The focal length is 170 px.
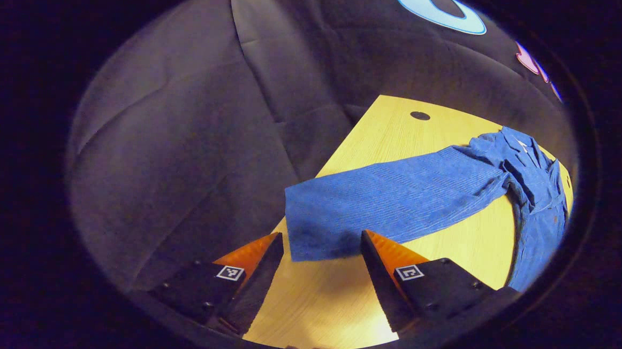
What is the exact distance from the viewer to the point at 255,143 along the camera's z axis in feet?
1.345

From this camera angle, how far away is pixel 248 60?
0.301m

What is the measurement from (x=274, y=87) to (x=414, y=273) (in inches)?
18.47

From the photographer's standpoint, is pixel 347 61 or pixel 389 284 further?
pixel 347 61

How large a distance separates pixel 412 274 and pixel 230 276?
0.293 ft

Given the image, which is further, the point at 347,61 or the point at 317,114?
the point at 317,114

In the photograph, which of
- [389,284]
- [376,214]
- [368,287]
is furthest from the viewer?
[376,214]

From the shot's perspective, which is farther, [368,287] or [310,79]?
[310,79]

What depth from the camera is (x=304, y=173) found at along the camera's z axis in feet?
1.834

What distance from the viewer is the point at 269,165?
0.464 metres

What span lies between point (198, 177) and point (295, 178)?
297 mm

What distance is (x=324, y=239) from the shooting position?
162 millimetres

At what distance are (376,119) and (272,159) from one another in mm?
292

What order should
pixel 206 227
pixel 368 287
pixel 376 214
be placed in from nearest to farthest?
pixel 368 287, pixel 376 214, pixel 206 227

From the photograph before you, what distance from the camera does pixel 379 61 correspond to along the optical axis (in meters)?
0.330

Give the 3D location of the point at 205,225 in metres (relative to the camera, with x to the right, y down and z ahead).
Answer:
(-0.282, 0.150, 0.372)

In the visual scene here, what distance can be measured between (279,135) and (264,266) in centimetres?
40.8

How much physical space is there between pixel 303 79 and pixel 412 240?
1.599 ft

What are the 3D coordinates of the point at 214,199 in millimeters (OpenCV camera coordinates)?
(-242, 70, 378)

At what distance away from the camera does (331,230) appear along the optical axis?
168 mm

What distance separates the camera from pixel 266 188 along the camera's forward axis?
48.6cm

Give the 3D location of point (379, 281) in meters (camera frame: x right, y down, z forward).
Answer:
(0.041, 0.074, 0.079)

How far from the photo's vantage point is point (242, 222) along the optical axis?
459 mm
